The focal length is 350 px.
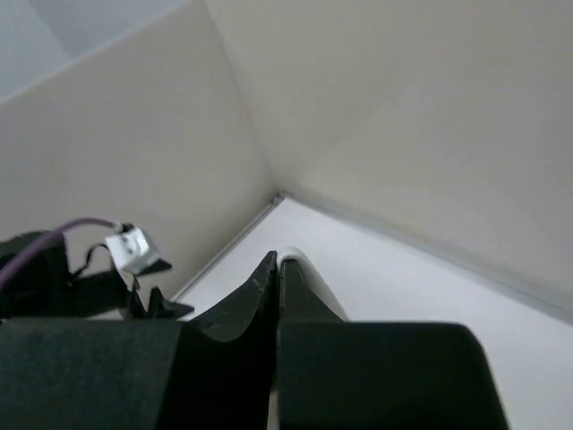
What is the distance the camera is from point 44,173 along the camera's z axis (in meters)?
0.620

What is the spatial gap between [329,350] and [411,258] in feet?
2.683

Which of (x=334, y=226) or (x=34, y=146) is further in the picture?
(x=334, y=226)

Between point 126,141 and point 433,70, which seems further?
point 126,141

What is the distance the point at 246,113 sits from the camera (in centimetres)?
91.0

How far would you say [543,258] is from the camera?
59.6cm

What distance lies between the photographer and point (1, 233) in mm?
605

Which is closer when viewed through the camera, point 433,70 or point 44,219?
point 433,70

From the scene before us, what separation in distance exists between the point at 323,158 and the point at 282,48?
259 millimetres

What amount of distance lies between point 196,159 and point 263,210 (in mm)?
281

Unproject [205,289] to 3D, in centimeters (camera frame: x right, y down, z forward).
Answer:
(-22.5, 19.5, 88.7)

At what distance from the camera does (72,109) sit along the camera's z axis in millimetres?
617

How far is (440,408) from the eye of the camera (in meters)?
0.029

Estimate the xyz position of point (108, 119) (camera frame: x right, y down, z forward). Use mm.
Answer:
(-356, -178, 668)

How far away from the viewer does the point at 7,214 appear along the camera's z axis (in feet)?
1.975

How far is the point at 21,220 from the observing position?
2.041 ft

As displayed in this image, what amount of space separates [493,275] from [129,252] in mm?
671
